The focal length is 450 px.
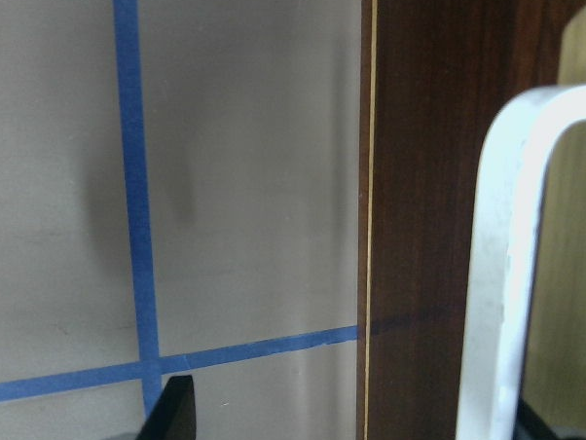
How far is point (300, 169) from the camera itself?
24.5cm

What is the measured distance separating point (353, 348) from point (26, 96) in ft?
0.727

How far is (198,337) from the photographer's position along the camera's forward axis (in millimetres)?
244

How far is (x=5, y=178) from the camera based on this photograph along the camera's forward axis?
196 millimetres

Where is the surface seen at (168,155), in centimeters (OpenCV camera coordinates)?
(-6.0, -3.1, 21.8)

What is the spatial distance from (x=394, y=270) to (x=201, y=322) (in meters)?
0.107

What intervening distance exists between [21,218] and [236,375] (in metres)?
0.138

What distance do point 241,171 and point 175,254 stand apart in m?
0.054

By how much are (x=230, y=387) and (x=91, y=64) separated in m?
0.182

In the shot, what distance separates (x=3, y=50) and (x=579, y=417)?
244 mm

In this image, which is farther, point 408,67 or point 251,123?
point 251,123

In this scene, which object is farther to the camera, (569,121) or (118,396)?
(118,396)

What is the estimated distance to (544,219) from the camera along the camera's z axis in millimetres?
130

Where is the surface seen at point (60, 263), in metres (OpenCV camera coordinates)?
(-0.109, 0.020, 0.211)

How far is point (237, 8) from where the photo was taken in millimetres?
215

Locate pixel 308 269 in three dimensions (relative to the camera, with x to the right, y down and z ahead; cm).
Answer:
(0.9, 2.8, 26.0)

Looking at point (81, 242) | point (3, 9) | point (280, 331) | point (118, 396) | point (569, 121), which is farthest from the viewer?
point (280, 331)

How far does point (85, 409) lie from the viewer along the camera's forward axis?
231 mm

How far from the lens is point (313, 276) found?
0.262 meters

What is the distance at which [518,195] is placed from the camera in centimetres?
11.3

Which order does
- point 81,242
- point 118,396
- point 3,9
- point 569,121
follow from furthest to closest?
point 118,396 > point 81,242 > point 3,9 > point 569,121

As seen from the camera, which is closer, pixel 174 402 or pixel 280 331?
pixel 174 402

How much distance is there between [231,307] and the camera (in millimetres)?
247
